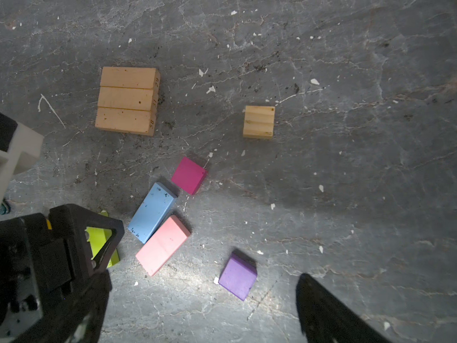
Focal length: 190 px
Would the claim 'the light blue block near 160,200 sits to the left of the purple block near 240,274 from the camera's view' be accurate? yes
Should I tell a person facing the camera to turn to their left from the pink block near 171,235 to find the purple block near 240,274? yes
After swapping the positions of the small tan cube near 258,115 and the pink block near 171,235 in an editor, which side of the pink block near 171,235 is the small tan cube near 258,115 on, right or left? left
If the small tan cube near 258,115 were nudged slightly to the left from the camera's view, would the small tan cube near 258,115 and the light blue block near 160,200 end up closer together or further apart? closer together
